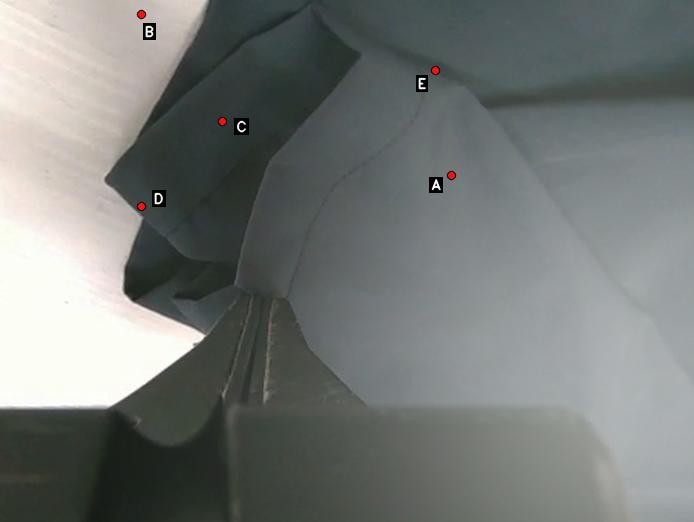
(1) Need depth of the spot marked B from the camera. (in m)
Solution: 0.13
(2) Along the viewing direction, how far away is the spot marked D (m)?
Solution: 0.16
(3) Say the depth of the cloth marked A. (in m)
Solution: 0.17
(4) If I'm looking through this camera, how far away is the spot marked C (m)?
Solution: 0.15
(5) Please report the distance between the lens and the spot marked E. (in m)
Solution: 0.15
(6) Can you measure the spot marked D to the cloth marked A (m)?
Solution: 0.09
